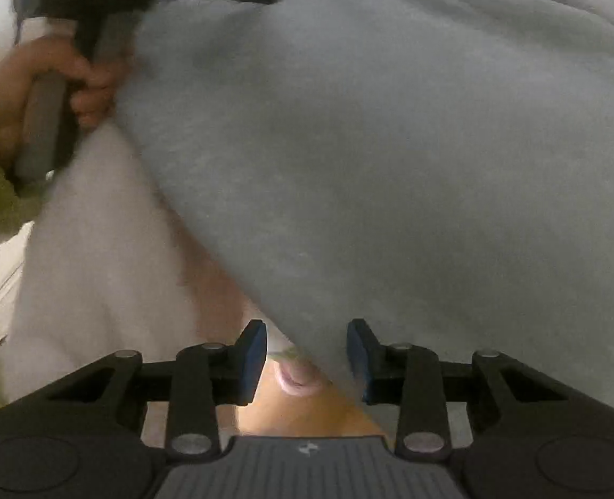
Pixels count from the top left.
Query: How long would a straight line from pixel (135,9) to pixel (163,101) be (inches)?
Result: 2.5 inches
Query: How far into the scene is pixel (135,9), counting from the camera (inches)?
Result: 7.6 inches
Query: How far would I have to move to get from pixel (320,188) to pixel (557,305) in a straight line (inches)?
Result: 4.1 inches
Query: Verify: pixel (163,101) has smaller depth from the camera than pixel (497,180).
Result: no
